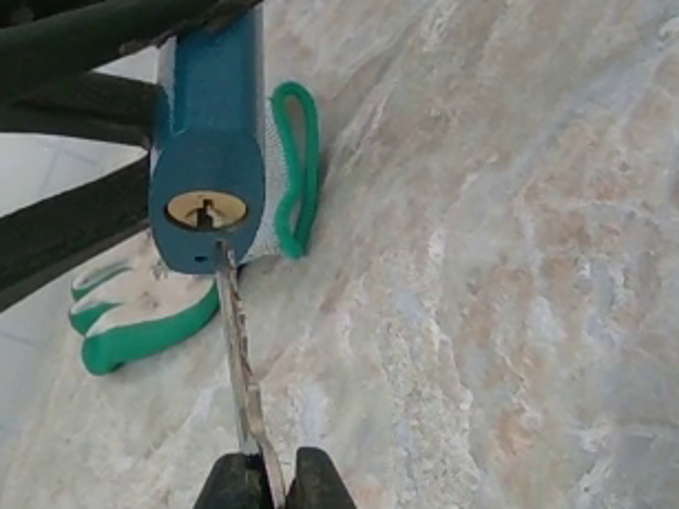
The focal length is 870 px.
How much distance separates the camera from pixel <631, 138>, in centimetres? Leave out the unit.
20.6
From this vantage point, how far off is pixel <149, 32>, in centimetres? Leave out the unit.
9.7
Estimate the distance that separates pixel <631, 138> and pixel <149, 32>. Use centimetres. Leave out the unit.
14.1
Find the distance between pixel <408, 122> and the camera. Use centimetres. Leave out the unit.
29.1
